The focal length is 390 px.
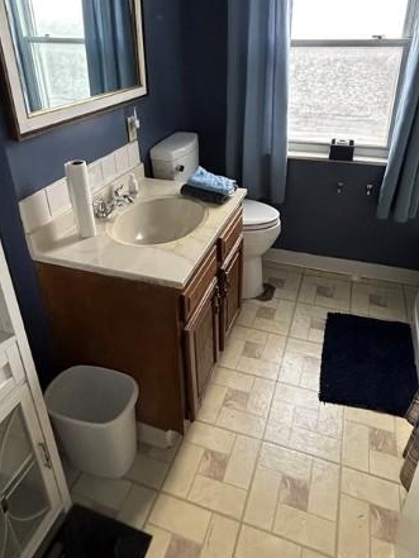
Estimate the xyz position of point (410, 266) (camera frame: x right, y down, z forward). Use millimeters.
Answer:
(1265, -103, 2452)

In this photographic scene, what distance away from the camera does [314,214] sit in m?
2.47

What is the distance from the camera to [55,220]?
4.61 feet

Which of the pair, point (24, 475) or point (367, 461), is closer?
point (24, 475)

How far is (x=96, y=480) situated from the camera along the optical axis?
160 cm

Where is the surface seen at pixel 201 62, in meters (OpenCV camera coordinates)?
(-0.05, -1.29, 2.13)

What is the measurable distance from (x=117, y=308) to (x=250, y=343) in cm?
97

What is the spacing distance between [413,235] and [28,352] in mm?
2158

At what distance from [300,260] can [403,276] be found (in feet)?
2.12

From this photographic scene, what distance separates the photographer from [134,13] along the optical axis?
1570 mm

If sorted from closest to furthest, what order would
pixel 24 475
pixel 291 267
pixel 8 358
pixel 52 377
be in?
pixel 8 358 < pixel 24 475 < pixel 52 377 < pixel 291 267

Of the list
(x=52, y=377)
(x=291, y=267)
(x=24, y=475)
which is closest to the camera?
(x=24, y=475)

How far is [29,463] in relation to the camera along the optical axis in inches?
52.5

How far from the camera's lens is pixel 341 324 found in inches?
88.4

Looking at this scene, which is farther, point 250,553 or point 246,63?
point 246,63

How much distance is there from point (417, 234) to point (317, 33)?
1318mm

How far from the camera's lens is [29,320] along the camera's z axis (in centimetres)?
141

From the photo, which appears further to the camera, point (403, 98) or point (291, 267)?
point (291, 267)

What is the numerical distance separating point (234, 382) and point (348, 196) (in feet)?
4.24

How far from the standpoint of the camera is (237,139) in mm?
2230

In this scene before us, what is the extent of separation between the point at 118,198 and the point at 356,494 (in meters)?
1.45

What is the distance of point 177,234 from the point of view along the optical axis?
1.74m

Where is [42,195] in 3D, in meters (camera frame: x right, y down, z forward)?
(-0.58, -0.30, 1.33)
